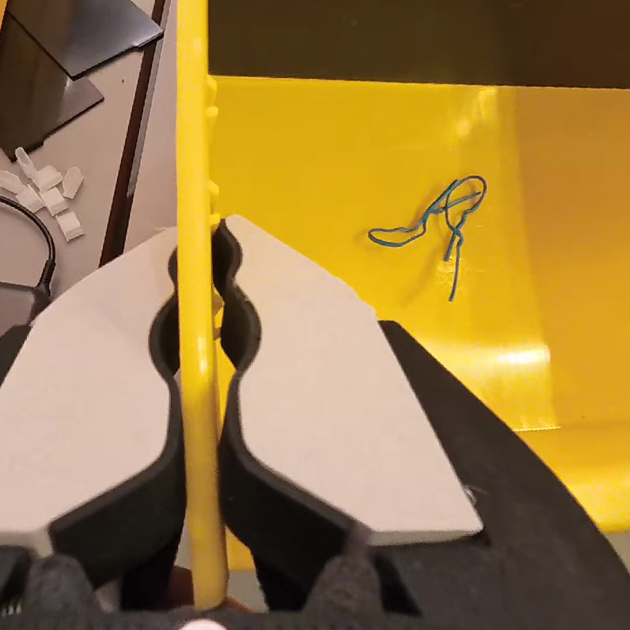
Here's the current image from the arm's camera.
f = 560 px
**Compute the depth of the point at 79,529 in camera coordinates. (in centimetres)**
6.2 centimetres

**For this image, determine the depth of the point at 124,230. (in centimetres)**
31.7 centimetres

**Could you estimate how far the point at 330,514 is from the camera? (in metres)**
0.068 metres

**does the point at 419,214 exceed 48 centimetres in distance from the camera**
no

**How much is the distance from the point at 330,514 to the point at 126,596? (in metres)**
0.200 metres

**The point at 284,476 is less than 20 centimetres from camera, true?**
yes

